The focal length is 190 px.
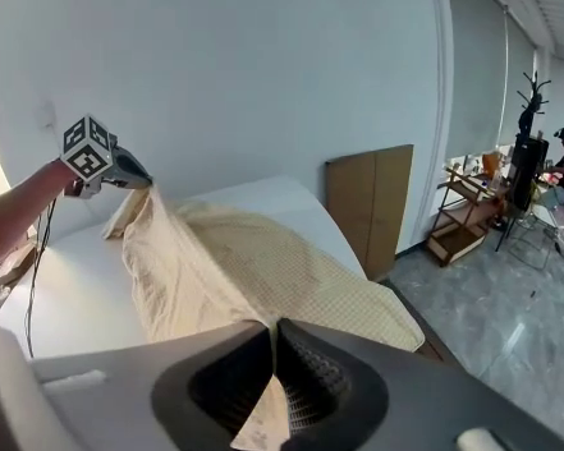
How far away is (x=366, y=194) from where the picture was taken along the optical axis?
1.010 m

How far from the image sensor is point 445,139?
1007mm

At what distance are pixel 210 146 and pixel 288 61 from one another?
439mm

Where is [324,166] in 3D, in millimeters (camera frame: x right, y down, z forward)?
(199, -276, 877)

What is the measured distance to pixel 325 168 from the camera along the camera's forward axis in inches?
34.49

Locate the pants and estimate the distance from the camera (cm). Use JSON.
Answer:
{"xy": [238, 265], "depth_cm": 32.7}

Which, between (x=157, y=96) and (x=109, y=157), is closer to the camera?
(x=109, y=157)

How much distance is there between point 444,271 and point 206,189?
1927mm

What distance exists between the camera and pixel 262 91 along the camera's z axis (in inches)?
24.84

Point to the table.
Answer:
[87, 291]

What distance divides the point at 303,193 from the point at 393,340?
421 mm

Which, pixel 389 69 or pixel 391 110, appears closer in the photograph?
pixel 389 69

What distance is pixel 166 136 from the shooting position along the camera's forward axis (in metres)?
0.597

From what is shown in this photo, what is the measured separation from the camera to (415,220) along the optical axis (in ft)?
4.491

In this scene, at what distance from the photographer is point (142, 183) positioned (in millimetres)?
355

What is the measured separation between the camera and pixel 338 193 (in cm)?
94.4

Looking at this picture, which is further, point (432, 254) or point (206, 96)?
point (432, 254)

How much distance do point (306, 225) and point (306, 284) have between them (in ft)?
0.518

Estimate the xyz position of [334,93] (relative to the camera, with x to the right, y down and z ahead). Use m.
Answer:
(0.224, -0.556, 0.712)
